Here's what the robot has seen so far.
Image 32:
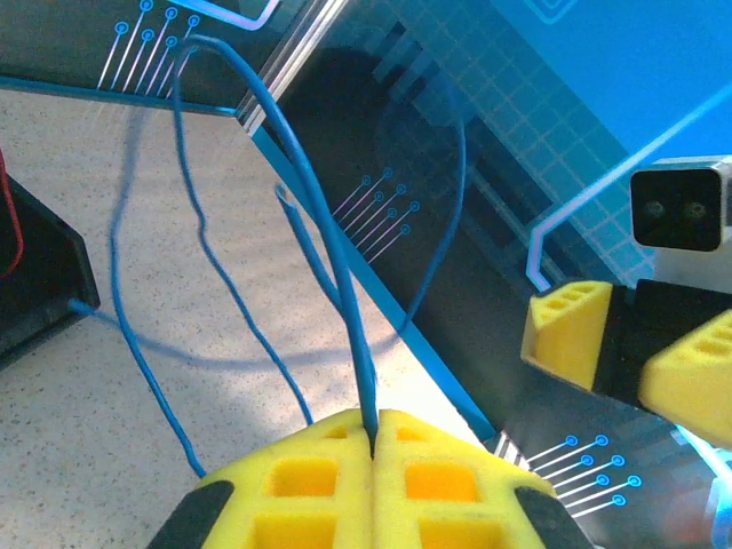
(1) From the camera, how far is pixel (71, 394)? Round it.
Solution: about 35 cm
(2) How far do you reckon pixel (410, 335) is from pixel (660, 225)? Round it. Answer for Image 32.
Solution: about 55 cm
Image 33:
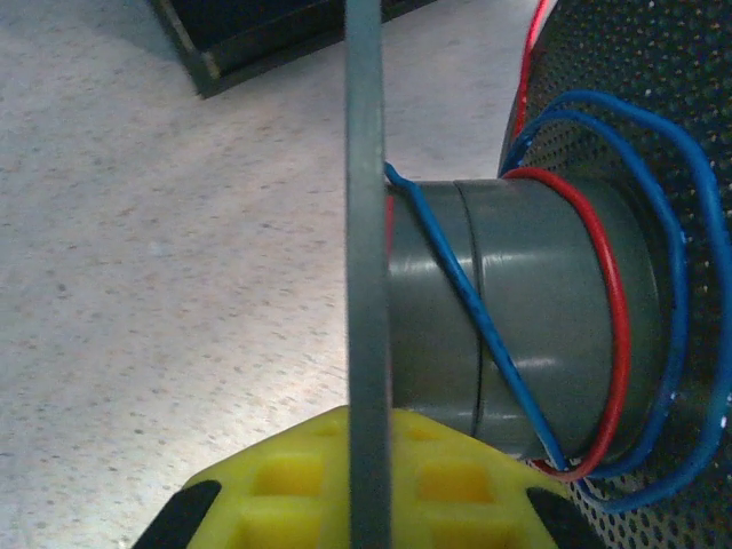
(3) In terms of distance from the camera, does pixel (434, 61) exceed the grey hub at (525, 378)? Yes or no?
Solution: yes
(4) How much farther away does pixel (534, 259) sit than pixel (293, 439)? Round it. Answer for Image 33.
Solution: about 5 cm
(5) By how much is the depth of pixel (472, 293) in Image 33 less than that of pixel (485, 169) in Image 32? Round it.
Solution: 56 cm
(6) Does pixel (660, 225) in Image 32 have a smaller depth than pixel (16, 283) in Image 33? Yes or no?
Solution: yes
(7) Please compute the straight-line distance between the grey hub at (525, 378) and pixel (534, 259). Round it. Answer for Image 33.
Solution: about 3 cm
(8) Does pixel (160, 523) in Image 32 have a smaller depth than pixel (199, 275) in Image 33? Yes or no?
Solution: no
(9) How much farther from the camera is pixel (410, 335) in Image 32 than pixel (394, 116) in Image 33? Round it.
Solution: 44 cm
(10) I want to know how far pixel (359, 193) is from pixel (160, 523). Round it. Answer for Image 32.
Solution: about 58 cm
